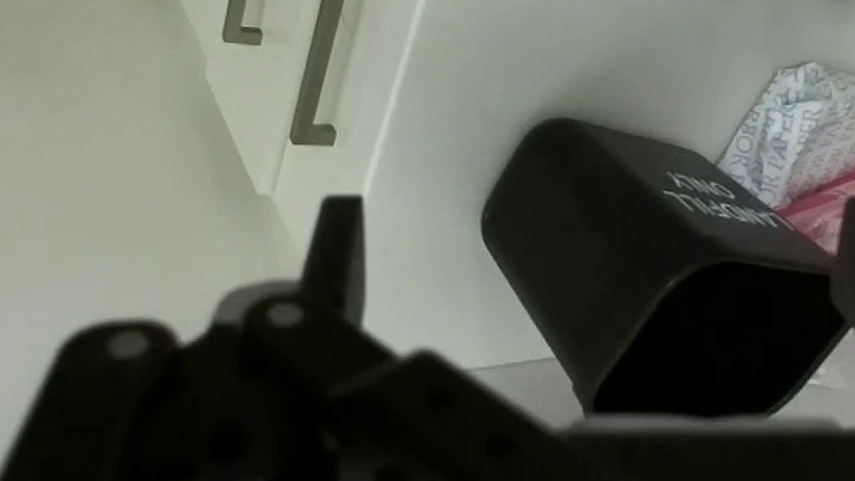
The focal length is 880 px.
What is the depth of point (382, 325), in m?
0.623
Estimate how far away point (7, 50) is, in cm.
101.1
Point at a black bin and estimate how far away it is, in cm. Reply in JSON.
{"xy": [619, 224], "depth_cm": 48.2}
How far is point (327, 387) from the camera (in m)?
0.098
